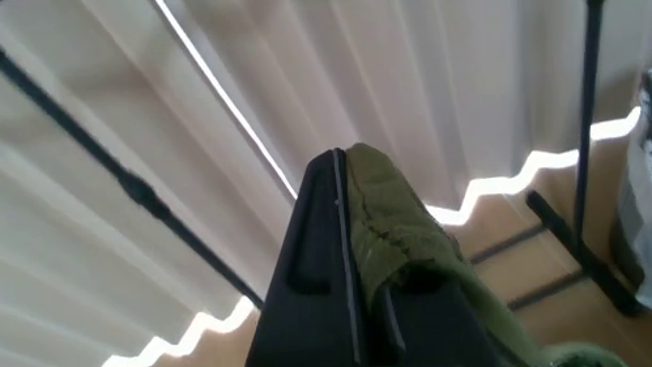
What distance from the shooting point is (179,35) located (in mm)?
743

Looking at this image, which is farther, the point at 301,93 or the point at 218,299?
the point at 218,299

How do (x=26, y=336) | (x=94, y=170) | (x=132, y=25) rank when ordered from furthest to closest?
(x=26, y=336)
(x=94, y=170)
(x=132, y=25)

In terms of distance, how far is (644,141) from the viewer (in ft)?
2.440

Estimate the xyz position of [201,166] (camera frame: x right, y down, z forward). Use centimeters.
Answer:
(-28.2, -3.8, 95.7)

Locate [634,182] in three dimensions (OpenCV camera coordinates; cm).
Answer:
(58.3, -0.2, 81.2)

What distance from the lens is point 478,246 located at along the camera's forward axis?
1.218 m

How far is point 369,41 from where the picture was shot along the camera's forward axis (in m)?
0.860

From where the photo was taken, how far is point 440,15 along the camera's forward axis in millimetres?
862

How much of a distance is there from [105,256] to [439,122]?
90.4 cm

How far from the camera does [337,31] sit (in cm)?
82.9

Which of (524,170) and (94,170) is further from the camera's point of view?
(524,170)

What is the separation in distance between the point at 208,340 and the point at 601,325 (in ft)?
3.534

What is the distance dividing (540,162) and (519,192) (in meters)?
0.105

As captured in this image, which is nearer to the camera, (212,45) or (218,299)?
(212,45)

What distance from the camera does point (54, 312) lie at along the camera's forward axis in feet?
3.733

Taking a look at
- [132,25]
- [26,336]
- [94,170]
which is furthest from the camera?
[26,336]

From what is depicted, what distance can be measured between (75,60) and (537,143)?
3.717 ft

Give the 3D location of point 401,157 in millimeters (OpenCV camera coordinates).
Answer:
(192, -66, 1094)

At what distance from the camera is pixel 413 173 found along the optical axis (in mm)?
1141

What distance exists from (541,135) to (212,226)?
91.8 cm

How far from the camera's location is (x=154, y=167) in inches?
35.24

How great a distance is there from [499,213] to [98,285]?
1.138 meters
